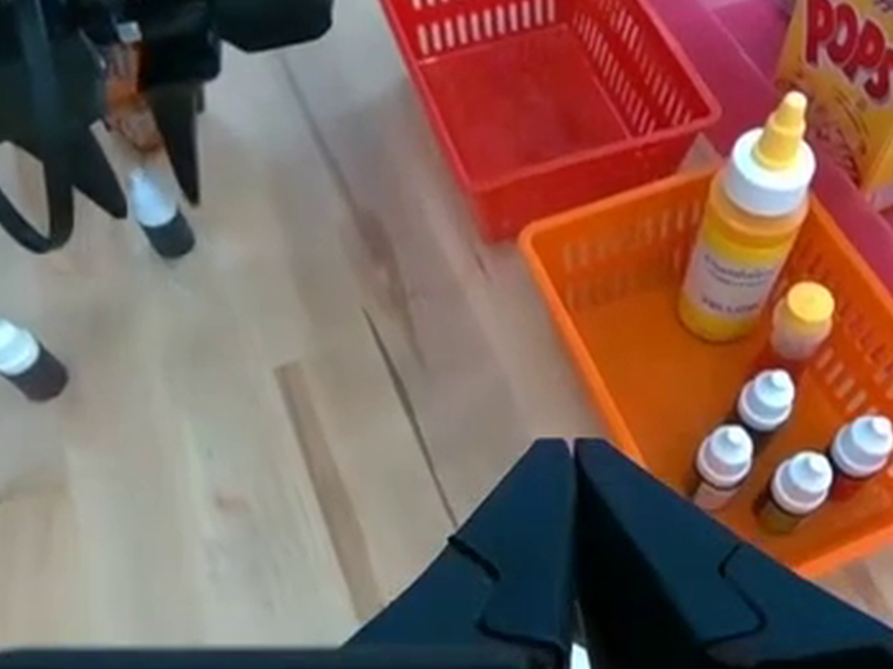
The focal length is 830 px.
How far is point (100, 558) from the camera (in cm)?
30.8
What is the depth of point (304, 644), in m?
0.292
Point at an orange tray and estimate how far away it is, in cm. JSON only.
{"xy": [604, 253], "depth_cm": 33.1}
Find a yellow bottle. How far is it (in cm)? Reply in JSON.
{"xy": [756, 207], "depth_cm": 27.3}
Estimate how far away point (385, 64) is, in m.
0.436
